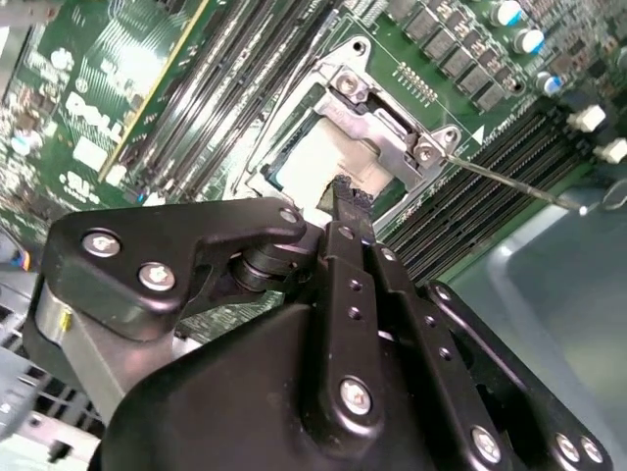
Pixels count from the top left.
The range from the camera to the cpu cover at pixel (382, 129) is 0.160 m.
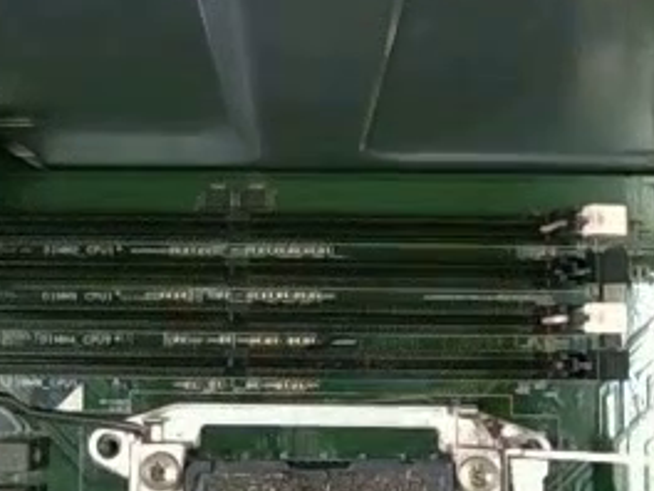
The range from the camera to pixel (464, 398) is 0.220 m.
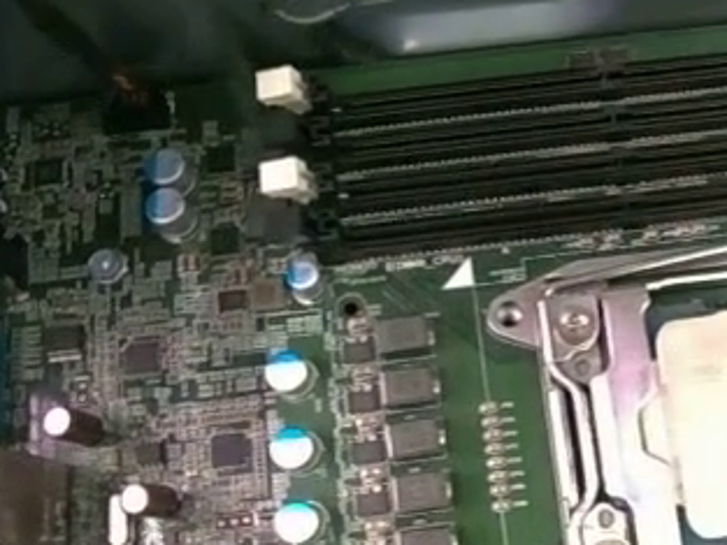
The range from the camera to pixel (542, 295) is 0.185 m.
